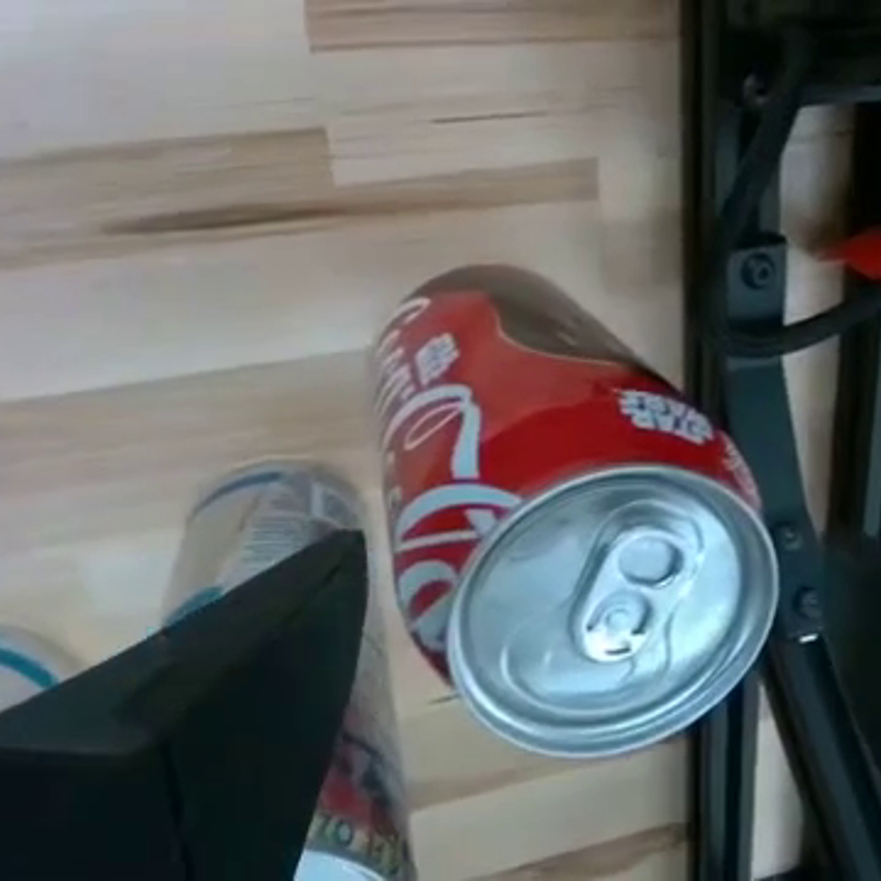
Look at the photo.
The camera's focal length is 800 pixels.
What planar move lines the claw up with the black frame rail at pixel (730, 292), no forward motion?
1: left 4.3 centimetres, then up 1.6 centimetres
2: right 4.3 centimetres, then up 1.6 centimetres
2
Along the approach direction, how far must the gripper still advance to reach the black frame rail at pixel (730, 292)?
1: 11.9 centimetres
2: 5.5 centimetres
1
Looking at the image, how far left or right of the fingertips is the red canned beverage at pixel (576, 551)?
left 0.4 centimetres
